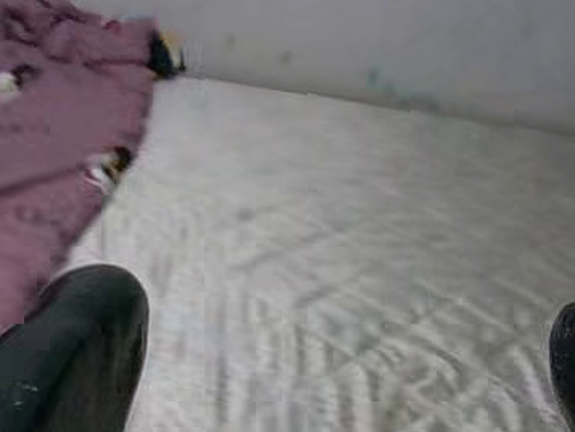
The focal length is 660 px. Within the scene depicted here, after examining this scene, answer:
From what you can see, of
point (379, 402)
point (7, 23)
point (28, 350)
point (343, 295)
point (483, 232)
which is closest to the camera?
point (28, 350)

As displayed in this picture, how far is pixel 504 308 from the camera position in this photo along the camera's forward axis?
2.642 ft

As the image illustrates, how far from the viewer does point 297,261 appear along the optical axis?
32.87 inches

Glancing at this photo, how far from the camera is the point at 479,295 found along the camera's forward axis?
0.824m

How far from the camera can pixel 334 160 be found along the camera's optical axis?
1.145 metres

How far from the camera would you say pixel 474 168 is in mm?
1215

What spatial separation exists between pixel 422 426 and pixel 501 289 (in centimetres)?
30.2

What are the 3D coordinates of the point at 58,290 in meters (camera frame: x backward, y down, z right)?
(-0.089, 0.010, -0.031)

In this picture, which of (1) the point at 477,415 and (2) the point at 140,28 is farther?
(2) the point at 140,28

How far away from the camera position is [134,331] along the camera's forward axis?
9.9cm

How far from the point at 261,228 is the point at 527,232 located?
0.418 m

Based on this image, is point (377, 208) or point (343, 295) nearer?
point (343, 295)

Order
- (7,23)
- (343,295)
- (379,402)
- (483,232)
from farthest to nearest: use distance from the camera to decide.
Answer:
(7,23) > (483,232) > (343,295) > (379,402)

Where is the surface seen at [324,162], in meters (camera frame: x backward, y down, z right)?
(-1.131, -0.091, 0.063)

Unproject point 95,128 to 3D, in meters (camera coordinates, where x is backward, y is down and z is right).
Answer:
(-1.035, -0.133, -0.293)

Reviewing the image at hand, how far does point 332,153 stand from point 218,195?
0.281 metres

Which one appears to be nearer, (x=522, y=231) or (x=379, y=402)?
(x=379, y=402)

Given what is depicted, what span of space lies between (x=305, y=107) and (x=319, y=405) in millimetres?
852

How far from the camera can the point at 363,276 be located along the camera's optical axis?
2.705ft

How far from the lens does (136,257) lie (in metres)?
0.794

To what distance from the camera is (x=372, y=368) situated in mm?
669

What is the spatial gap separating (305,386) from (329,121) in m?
0.771

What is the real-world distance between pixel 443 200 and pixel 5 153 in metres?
0.658
